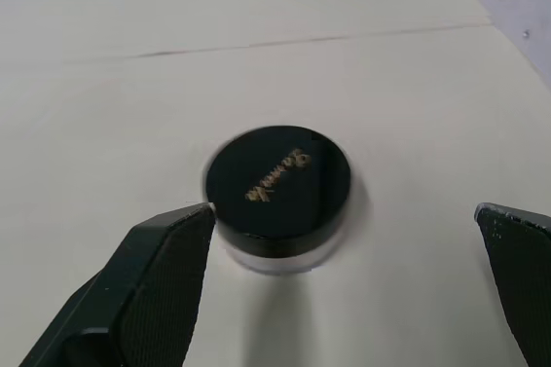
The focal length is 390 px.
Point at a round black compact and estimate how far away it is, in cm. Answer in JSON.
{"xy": [277, 182], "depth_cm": 13.5}
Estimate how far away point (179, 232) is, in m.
0.076
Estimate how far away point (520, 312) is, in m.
0.080
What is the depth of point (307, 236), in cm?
12.6
